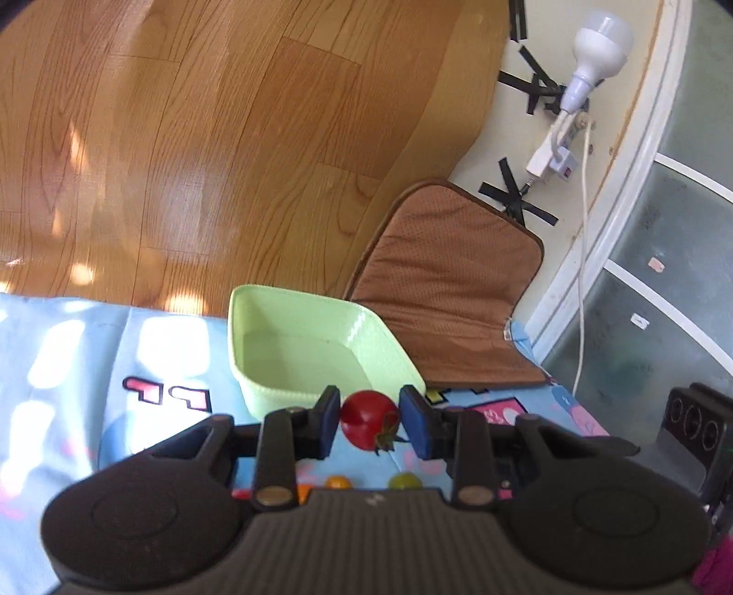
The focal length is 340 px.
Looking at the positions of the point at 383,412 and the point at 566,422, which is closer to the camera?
the point at 383,412

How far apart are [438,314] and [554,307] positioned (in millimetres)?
327

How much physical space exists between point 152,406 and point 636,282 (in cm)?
78.6

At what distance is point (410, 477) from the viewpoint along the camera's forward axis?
0.795 feet

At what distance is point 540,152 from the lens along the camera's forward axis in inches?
17.51

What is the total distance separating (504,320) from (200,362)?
22.08 inches

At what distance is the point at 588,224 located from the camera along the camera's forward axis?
0.62 meters

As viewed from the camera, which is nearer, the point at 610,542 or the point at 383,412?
the point at 610,542

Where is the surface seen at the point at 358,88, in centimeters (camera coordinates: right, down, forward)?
(-1.8, -23.7, 30.0)

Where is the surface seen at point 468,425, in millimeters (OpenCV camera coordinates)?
(28, 33, 94)

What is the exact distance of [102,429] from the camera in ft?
0.58

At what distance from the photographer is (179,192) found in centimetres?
30.7

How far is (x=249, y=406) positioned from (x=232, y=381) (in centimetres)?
4.5

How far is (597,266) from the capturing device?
0.61 m

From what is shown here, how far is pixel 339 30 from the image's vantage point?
0.26 m

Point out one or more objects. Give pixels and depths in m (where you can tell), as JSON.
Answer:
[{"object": "empty light green basket", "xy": [316, 389]}, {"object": "red tomato", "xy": [367, 419], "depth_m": 0.141}]

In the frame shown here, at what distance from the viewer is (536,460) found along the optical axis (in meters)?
0.07

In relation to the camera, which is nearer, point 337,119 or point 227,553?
point 227,553
